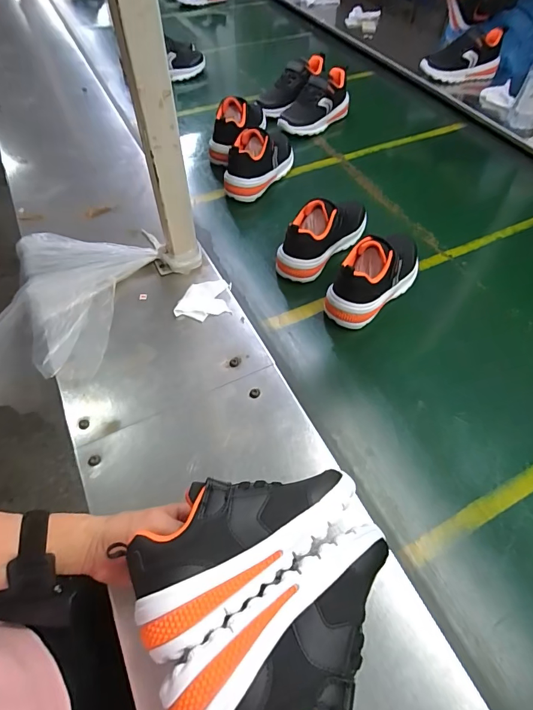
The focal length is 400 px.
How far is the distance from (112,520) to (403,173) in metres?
1.166

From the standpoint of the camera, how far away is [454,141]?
3.440ft

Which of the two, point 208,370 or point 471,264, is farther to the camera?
point 471,264

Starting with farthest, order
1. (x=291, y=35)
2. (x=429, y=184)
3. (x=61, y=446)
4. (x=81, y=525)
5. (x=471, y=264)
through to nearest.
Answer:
(x=291, y=35) → (x=61, y=446) → (x=429, y=184) → (x=471, y=264) → (x=81, y=525)

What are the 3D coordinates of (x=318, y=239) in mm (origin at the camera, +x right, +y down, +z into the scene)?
(84, -185, 644)

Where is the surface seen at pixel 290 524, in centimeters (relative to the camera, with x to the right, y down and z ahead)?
(2.0, 14.4, 34.1)

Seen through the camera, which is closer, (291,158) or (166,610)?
(166,610)

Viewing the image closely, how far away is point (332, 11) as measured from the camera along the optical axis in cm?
158.4

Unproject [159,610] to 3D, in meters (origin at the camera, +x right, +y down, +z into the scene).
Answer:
(-0.078, 0.186, 0.293)

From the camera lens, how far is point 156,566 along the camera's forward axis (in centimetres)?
30.9

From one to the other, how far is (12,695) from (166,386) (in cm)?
32.1

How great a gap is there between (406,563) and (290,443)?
0.176 meters

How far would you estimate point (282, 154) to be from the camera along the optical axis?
33.85 inches

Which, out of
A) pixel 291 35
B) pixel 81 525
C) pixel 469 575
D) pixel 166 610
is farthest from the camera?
pixel 291 35

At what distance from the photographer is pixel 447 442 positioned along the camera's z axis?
20.65 inches

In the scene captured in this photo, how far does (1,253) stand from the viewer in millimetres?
2009

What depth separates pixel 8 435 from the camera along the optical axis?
1307mm

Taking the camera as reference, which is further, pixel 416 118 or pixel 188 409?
pixel 416 118

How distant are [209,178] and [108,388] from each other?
574mm

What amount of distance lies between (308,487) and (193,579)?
0.124 metres

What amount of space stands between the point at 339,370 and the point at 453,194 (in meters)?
0.832

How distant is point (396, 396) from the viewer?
566 mm

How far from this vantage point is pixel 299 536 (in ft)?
1.103
